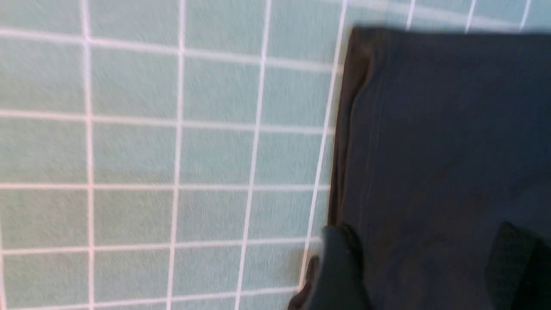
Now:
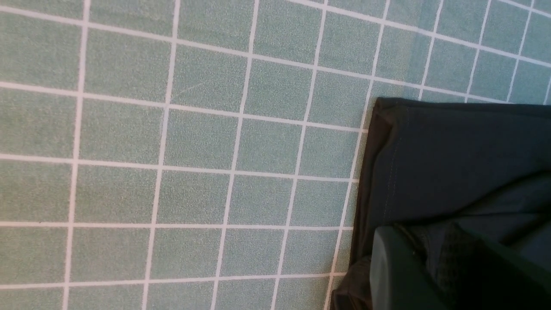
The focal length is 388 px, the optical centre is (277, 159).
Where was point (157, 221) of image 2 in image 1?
[95, 181]
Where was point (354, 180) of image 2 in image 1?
[330, 129]
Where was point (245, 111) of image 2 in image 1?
[186, 44]
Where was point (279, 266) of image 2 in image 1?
[245, 230]
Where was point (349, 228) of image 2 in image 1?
[326, 187]
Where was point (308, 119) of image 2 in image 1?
[266, 54]
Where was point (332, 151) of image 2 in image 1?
[301, 94]
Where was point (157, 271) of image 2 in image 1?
[102, 236]
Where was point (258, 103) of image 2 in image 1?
[200, 34]
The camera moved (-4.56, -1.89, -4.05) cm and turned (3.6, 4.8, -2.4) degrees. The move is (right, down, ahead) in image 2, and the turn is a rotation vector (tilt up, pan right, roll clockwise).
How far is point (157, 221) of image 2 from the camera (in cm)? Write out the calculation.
Same point in image 1: (95, 181)
Lens distortion: small
With the camera's turn undone = (95, 181) rotated by (-3.6, -4.8, 2.4) degrees = (51, 198)
Disparity in x = 51 - 157 = -106 px
Pixels from centre = 51 - 277 = -226 px
Depth = (focal length × move right - pixels from centre × move ahead) / disparity = (388 × (-4.56) - (-226) × (-4.05)) / (-106) = (-1769.28 - 915.3) / (-106) = -2684.58 / (-106) = 25.3 cm
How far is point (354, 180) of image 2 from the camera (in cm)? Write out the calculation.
Same point in image 1: (330, 129)
Lens distortion: small
With the camera's turn undone = (330, 129) rotated by (-3.6, -4.8, 2.4) degrees = (298, 155)
Disparity in x = 298 - 354 = -56 px
Pixels from centre = 298 - 277 = 21 px
Depth = (focal length × move right - pixels from centre × move ahead) / disparity = (388 × (-4.56) - 21 × (-4.05)) / (-56) = (-1769.28 - (-85.05)) / (-56) = -1684.23 / (-56) = 30.1 cm
